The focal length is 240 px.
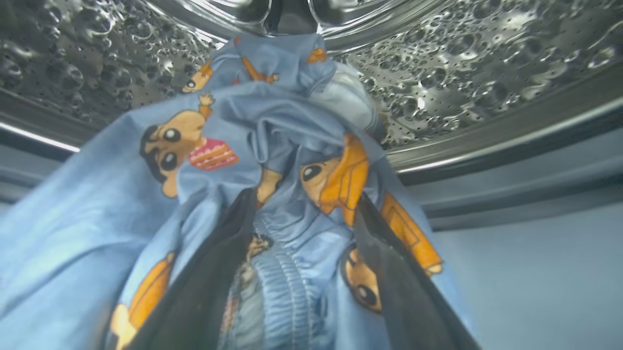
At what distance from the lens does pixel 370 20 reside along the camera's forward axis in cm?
29.5

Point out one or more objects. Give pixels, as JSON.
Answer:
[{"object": "perforated steel drum", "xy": [486, 73]}]

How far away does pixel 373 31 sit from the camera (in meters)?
0.29

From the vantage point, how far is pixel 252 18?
0.33 metres

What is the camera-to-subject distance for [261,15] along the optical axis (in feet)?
1.06

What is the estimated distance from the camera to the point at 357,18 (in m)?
0.30

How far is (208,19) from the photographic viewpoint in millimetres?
319

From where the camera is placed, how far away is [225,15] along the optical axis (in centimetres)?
32.1
